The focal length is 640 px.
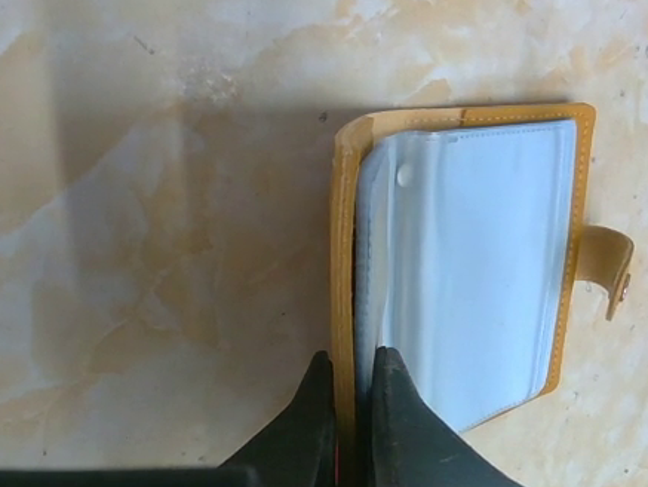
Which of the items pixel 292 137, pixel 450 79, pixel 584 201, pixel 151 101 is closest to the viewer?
pixel 151 101

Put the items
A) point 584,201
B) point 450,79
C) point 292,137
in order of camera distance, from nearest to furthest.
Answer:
point 292,137 → point 450,79 → point 584,201

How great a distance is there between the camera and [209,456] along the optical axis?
0.521ft

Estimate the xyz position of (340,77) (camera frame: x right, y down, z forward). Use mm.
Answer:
(4, -40, 157)

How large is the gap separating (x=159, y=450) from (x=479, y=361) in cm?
10.6

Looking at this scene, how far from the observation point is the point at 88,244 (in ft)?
0.431

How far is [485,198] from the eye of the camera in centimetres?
18.6

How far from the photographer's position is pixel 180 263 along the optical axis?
14.3cm

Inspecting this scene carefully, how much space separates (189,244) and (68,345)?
1.27 inches

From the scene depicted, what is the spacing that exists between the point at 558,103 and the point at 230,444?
0.145 meters

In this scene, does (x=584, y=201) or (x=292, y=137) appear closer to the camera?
(x=292, y=137)

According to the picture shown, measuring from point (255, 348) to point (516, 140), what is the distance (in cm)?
9.7

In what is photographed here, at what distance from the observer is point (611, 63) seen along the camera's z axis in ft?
0.714

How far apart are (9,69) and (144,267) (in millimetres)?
45

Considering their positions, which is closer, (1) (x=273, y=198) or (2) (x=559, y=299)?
(1) (x=273, y=198)

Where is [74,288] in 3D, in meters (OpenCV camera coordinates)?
(-0.050, 0.009, 0.132)

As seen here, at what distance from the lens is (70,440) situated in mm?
138

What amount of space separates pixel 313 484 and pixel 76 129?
0.085 meters

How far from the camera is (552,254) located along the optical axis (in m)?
0.214

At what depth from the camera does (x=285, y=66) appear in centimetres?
14.8

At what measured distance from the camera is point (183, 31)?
0.437ft

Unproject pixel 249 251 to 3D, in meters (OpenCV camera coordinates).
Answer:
(-0.017, 0.002, 0.153)

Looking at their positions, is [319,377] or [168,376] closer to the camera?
[319,377]
